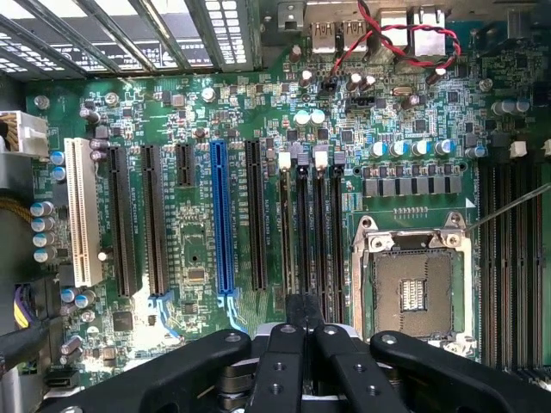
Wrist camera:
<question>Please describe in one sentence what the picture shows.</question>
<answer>The picture shows a green computer circuit board with expansion slots, memory slots and a metal-framed processor socket, with a black gripper extending into view from the bottom.</answer>
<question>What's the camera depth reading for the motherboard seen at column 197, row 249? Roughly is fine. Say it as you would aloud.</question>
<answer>twenty-one centimetres</answer>
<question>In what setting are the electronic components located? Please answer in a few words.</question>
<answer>Inside an open computer case.</answer>
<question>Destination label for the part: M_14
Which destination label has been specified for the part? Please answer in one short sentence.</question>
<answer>The specified destination label is M_14.</answer>
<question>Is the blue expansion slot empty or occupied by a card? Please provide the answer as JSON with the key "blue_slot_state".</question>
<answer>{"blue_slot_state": "empty"}</answer>
